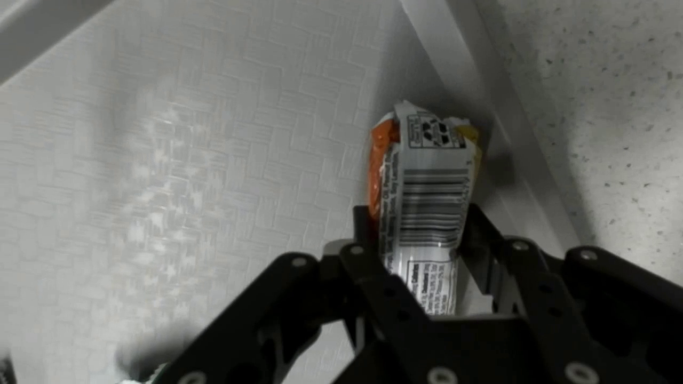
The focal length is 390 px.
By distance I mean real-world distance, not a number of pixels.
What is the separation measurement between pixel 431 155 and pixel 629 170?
0.115m

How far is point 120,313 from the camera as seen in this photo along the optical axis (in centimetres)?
20.2

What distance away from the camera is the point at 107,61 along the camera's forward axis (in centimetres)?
15.9

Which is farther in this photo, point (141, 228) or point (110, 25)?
point (141, 228)

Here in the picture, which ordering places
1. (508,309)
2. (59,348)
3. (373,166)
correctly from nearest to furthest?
(508,309) → (373,166) → (59,348)

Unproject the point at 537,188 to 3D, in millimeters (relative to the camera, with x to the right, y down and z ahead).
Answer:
(85, 0, 172)

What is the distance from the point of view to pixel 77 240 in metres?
0.186

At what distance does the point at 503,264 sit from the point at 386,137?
0.194 feet

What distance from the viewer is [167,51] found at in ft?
0.519

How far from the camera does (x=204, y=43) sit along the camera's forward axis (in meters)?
0.158

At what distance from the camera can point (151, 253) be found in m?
0.190

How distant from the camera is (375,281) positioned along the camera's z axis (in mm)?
102

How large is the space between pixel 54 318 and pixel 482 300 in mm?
223

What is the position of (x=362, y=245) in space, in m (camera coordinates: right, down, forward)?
(0.006, 0.019, 0.129)

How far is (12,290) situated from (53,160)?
77 millimetres

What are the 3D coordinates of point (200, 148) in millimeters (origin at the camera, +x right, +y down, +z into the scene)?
(-64, -17, 173)

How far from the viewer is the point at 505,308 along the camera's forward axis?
0.372 ft

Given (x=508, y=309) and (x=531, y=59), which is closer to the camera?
(x=508, y=309)

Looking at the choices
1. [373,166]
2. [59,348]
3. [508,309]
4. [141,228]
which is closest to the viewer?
[508,309]

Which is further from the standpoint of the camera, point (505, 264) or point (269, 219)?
point (269, 219)

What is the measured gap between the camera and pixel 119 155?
17.2 centimetres

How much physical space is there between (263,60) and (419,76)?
0.065 meters

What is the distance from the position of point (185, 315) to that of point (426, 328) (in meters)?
0.161
